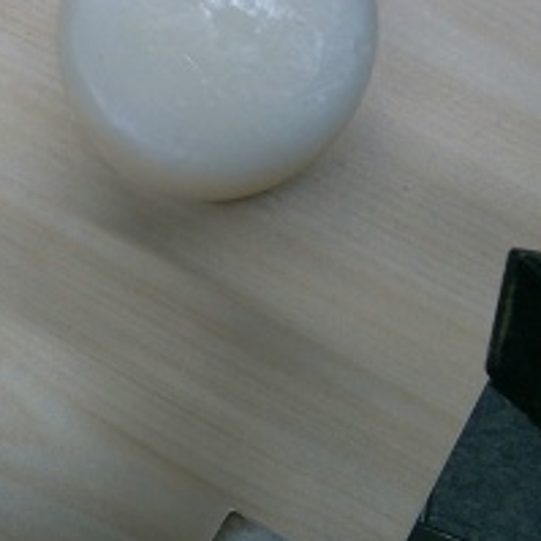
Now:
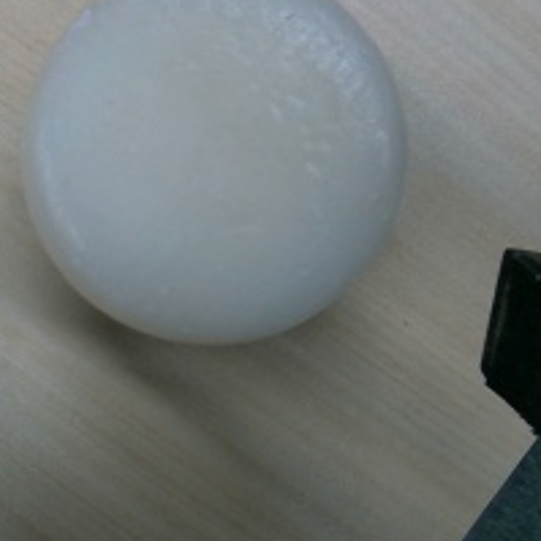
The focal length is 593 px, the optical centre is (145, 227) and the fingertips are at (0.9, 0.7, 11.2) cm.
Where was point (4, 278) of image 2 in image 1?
[48, 191]
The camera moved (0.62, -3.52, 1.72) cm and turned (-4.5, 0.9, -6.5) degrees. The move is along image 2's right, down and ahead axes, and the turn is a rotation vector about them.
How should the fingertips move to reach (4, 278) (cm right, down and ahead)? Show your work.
In image 1: (48, 191)
Lens distortion: small
With the camera's turn undone = (48, 191) rotated by (4.5, -0.9, 6.5) degrees = (45, 132)
Shift in y = 132 - 278 = -146 px
Pixels from centre = 132 - 227 = -95 px
Depth = (focal length × move down - pixels from centre × move ahead) / shift = (593 × (-3.52) - (-95) × 1.72) / (-146) = (-2087.36 - (-163.4)) / (-146) = -1923.96 / (-146) = 13.2 cm
Right of the camera = (x - centre x) × depth / focal length = (4 - 145) × 13.2 / 593 = -3.1 cm
Down from the camera = (y - centre y) × depth / focal length = (278 - 227) × 13.2 / 593 = 1.1 cm
Offset = (right, down, depth) - fingertips = (-3.1, 1.1, 13.2) - (0.9, 0.7, 11.2) = (-4.0, 0.4, 2.0) cm
Between the fingers? no
